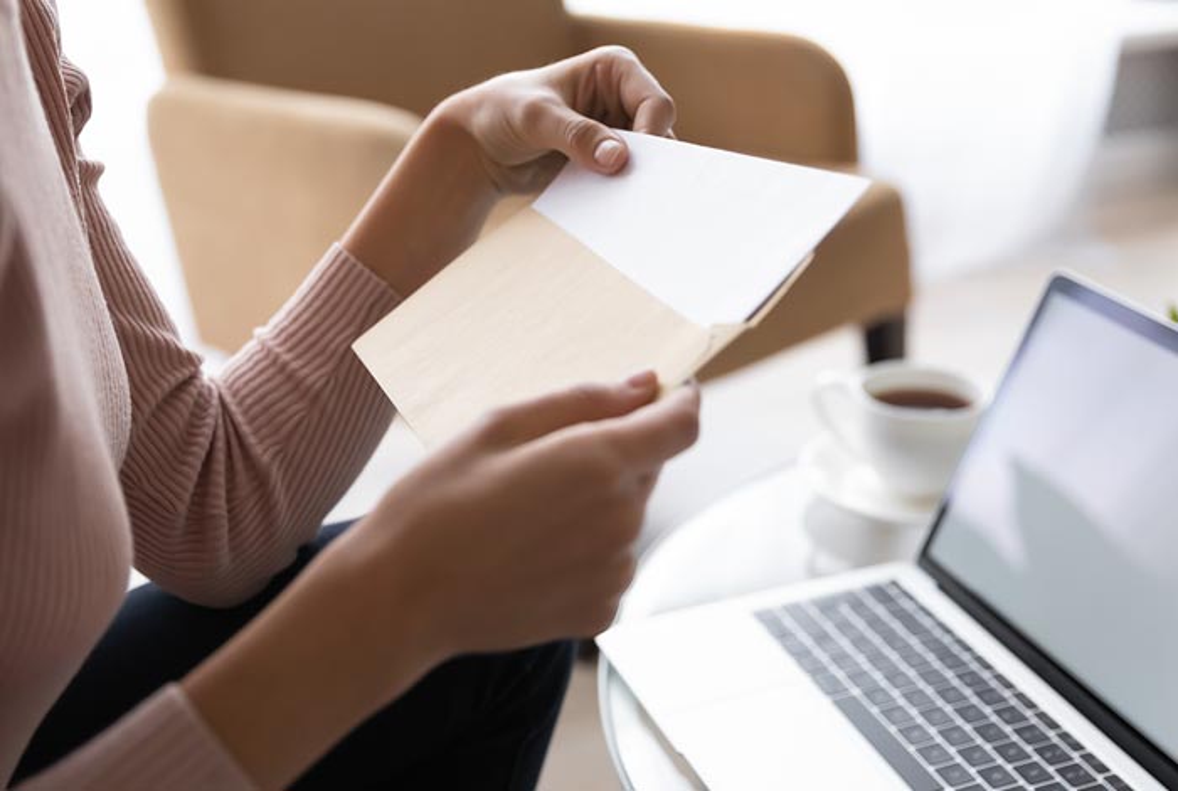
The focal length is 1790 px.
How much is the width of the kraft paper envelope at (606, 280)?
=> 0.097 meters.
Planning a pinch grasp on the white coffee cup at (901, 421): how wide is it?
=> 0.092 meters.
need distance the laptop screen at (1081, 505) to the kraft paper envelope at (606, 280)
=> 0.282 meters.
